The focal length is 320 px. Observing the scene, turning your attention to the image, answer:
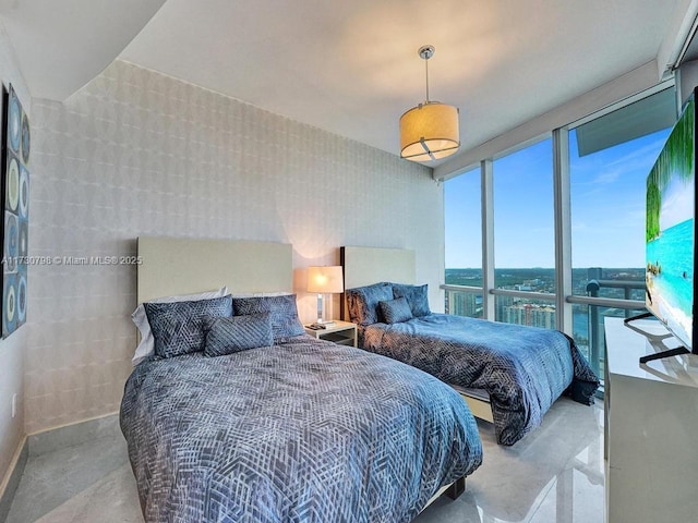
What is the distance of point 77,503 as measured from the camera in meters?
1.72

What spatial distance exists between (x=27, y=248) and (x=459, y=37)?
3247mm

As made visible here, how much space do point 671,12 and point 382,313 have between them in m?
3.17

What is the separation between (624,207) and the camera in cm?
299

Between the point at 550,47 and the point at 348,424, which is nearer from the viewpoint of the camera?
the point at 348,424

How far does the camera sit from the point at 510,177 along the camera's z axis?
4.16 m

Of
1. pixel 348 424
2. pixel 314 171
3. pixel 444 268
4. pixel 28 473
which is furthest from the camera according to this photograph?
pixel 444 268

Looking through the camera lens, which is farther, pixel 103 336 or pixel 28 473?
pixel 103 336

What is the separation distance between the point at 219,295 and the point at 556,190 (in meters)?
3.57

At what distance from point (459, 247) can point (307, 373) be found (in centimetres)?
376

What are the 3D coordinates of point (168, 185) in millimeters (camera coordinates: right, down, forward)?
(-1533, -644, 2711)

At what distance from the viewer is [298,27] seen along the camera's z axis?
2127 mm

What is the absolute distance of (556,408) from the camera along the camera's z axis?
279cm

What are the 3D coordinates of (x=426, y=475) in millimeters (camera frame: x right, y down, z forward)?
(351, 966, 1438)

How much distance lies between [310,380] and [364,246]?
2.66 m

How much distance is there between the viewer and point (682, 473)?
3.27ft

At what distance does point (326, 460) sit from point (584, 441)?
217cm

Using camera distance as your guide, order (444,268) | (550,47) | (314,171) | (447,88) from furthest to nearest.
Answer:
1. (444,268)
2. (314,171)
3. (447,88)
4. (550,47)

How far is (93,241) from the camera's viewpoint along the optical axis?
2.39 meters

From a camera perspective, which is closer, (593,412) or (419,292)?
(593,412)

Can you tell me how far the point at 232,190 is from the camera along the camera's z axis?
10.1 feet

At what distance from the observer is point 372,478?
122 centimetres

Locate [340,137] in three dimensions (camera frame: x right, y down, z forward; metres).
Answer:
(-0.10, -1.53, 3.96)
